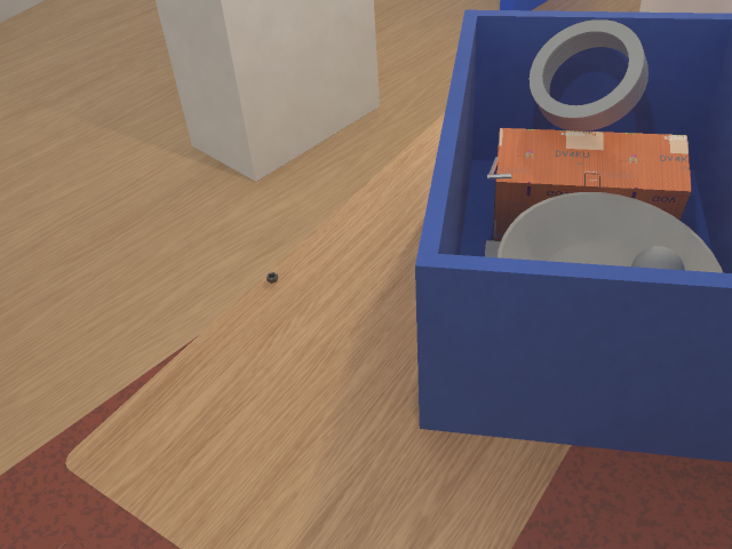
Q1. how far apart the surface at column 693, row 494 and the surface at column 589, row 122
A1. 31.9 centimetres.

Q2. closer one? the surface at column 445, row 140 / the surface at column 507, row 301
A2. The surface at column 507, row 301.

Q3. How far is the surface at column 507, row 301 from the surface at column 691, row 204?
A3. 38.2 centimetres.

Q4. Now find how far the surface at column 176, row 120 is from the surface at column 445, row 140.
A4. 191.5 centimetres.

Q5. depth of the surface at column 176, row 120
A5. 236.0 centimetres.

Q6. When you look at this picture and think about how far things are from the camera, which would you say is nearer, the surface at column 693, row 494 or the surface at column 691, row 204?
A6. The surface at column 693, row 494.

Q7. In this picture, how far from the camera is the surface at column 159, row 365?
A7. 66.9 centimetres.

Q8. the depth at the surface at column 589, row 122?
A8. 67.9 centimetres.

